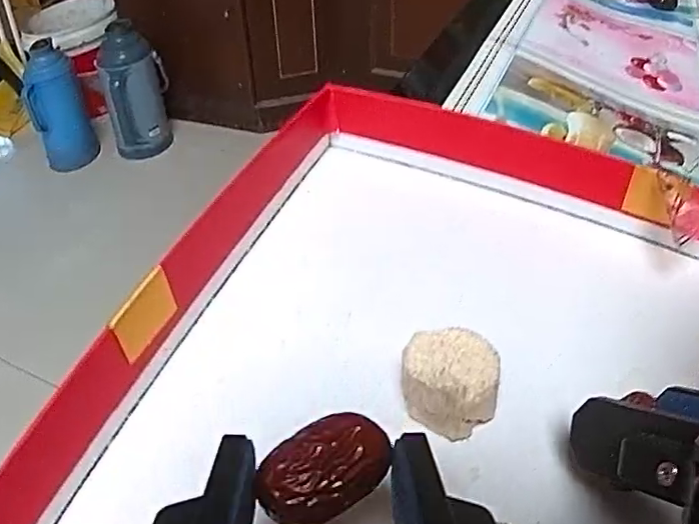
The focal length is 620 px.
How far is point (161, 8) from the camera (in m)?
1.417
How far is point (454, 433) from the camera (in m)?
0.157
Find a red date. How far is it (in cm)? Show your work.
Location: (322, 481)
Edge pixels: (264, 510), (383, 430)
Apparent span = √((383 - 264)² + (510 - 430)²) = 143 px
Physical span ≈ 2.8 cm
Depth = focal length × physical span / apparent span = 620 × 2.8 / 143 = 12.1 cm
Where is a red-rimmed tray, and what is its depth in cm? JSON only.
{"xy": [215, 263], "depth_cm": 19.4}
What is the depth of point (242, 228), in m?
0.204
